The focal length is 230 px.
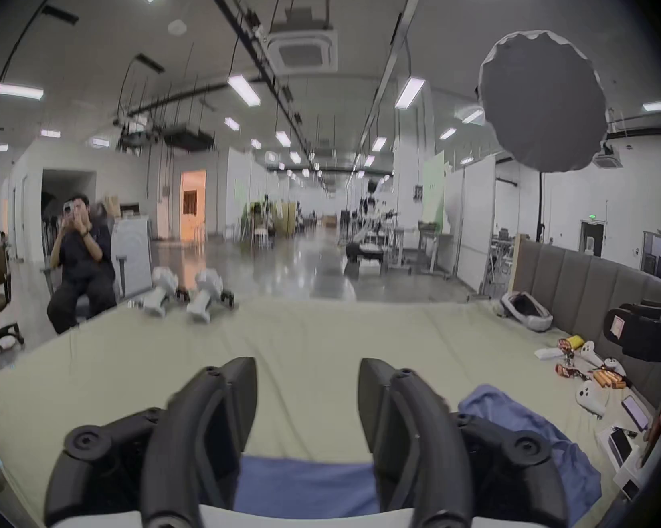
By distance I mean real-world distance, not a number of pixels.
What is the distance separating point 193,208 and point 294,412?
7610 mm

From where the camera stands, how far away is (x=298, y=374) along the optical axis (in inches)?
20.54

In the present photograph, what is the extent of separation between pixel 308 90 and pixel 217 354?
24.232 ft

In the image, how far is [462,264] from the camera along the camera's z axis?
3.21 m

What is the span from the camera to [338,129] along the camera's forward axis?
6956 mm

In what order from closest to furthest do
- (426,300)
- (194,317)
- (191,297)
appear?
1. (194,317)
2. (191,297)
3. (426,300)

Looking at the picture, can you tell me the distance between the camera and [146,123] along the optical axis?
427.8 centimetres

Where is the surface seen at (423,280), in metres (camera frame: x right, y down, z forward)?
(1.456, 0.255, 3.401)

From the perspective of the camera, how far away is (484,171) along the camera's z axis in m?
2.43

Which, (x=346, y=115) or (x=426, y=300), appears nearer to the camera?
(x=426, y=300)

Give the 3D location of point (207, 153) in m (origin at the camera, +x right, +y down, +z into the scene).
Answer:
(-3.842, -3.559, 6.008)

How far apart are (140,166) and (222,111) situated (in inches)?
123.87

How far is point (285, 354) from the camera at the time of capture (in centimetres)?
60.5

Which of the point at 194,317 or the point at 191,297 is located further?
the point at 191,297

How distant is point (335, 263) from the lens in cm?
431.5

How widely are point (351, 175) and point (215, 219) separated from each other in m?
4.59

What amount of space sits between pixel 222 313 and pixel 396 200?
5.74 metres

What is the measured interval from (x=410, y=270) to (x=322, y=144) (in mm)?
5749

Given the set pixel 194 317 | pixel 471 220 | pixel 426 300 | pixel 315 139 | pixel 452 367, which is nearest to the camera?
pixel 452 367

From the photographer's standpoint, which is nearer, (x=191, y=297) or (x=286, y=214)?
(x=191, y=297)

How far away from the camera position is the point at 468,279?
115.82 inches

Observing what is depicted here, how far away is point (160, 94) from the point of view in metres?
3.93

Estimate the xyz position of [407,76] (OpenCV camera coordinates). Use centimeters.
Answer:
(214.3, -485.9, 443.2)
